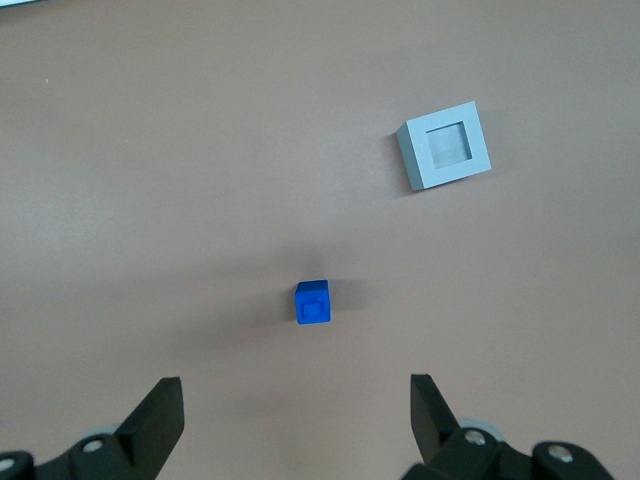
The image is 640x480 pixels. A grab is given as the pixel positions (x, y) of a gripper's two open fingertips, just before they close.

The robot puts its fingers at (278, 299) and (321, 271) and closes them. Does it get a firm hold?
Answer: No

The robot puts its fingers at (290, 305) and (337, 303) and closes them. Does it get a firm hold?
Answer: Yes

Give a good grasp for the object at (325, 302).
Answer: [[290, 304], [337, 300]]

